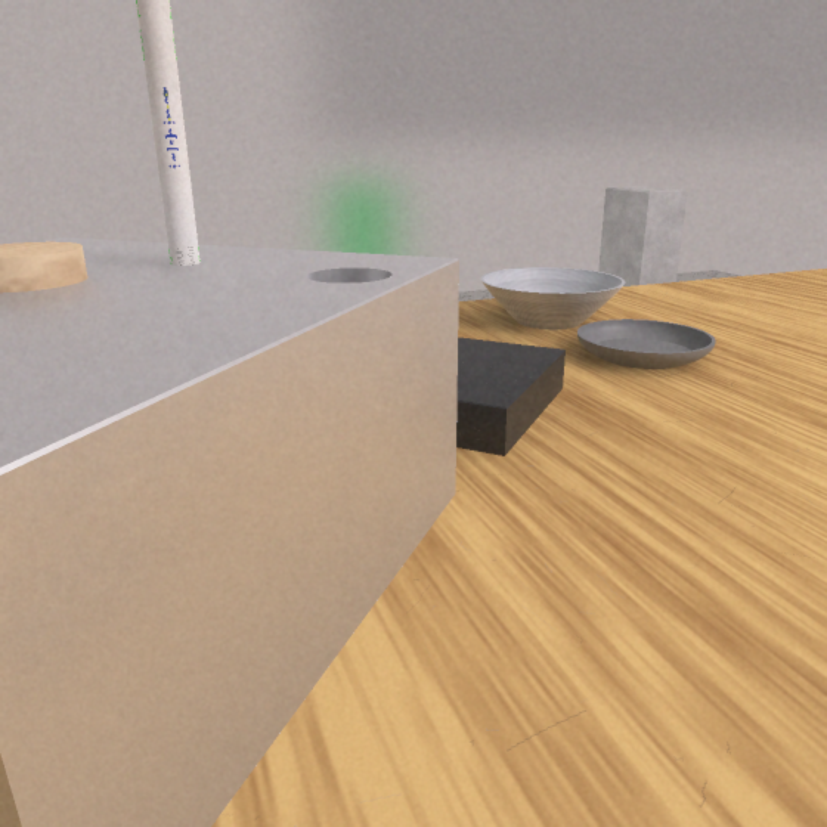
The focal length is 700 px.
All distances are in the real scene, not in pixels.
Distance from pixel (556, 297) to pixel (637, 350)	2.1 inches
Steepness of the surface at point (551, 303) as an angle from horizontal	50 degrees
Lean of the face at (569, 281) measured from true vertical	40 degrees
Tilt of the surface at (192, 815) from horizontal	90 degrees
